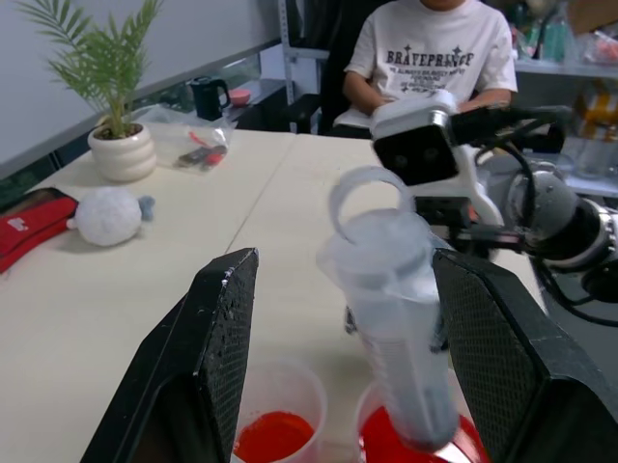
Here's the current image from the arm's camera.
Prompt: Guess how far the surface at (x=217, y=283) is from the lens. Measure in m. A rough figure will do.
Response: 0.08 metres

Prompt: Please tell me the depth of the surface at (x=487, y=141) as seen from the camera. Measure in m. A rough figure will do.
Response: 0.21 metres

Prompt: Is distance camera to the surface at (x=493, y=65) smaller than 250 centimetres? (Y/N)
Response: Y

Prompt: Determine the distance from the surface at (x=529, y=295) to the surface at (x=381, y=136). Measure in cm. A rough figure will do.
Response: 16 centimetres

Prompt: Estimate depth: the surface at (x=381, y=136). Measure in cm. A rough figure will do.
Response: 21 centimetres

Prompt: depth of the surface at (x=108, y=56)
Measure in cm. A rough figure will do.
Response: 54 centimetres

